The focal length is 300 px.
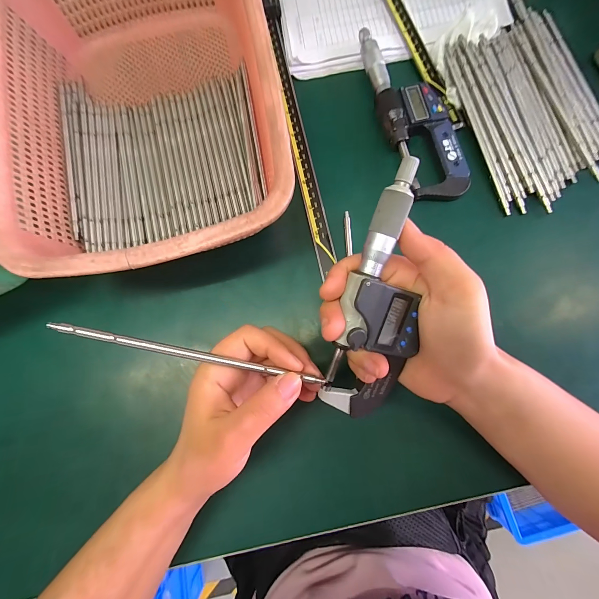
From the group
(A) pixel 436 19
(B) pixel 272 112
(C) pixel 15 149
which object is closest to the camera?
(B) pixel 272 112

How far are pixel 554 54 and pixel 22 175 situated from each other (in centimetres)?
47.4

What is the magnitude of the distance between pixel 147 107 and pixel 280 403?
0.305 meters

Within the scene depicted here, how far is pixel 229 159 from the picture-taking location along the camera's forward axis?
267 millimetres

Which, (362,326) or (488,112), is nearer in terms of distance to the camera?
(362,326)

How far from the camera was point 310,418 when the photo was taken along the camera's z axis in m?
0.251

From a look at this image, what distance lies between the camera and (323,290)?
6.86 inches

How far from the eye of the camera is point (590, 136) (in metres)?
0.262

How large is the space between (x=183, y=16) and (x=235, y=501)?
17.89 inches

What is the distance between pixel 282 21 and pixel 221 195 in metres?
0.207

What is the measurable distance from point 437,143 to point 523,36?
13.7 cm

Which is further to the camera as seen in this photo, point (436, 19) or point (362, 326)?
point (436, 19)

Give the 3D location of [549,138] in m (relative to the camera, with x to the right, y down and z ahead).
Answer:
(0.223, -0.144, 0.265)

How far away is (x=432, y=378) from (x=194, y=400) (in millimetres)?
146

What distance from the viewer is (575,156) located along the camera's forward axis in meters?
0.261

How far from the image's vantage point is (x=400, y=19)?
11.58 inches

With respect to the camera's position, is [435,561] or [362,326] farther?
[435,561]

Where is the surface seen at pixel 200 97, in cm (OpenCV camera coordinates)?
(-9.4, -19.2, 28.2)

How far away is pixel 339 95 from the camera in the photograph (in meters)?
0.294

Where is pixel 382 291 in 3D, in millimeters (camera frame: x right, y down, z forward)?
(47, -4, 168)

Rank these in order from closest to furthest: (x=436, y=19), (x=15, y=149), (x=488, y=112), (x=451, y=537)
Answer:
(x=15, y=149) < (x=488, y=112) < (x=436, y=19) < (x=451, y=537)

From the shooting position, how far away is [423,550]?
0.302m

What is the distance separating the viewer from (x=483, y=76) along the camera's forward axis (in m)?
0.267
